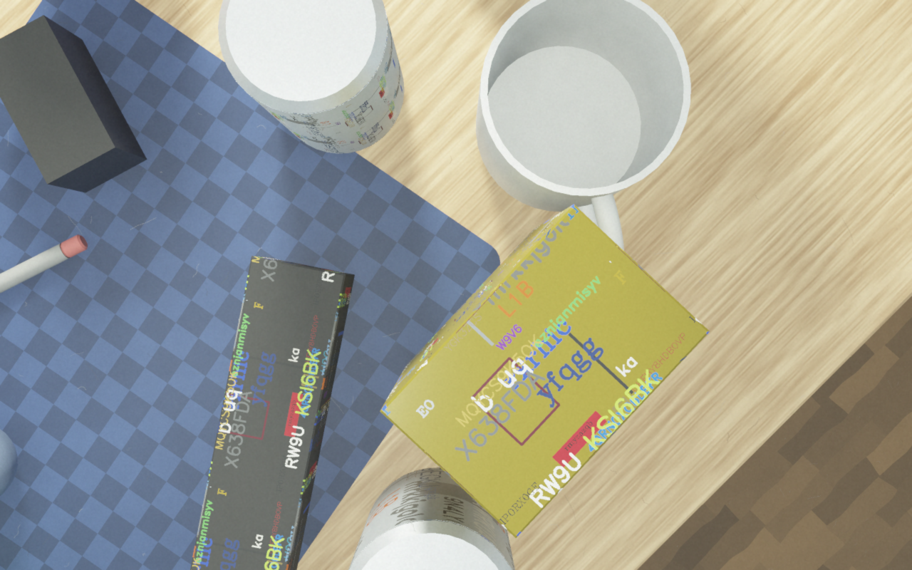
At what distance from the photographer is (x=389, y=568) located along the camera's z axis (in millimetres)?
361

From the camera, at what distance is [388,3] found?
469 millimetres

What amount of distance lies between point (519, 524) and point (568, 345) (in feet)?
0.206

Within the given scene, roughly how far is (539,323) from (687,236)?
19.3cm

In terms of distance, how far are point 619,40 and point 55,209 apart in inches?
11.79

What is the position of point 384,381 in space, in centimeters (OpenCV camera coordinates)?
(-3.7, 5.0, 47.0)

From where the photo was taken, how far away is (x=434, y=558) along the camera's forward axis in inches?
14.22

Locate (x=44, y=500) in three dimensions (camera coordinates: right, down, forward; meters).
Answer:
(-0.215, 0.113, 0.471)

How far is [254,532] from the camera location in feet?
1.411

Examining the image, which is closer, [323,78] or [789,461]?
[323,78]

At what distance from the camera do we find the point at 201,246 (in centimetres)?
47.0

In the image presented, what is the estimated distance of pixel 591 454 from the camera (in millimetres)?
306

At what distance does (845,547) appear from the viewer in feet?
4.045

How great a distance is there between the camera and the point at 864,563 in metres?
1.233

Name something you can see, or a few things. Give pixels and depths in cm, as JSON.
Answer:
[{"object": "box", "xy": [541, 368], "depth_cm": 30.6}, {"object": "can", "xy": [317, 67], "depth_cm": 34.7}]

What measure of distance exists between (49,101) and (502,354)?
264 mm

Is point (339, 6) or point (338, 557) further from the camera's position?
point (338, 557)
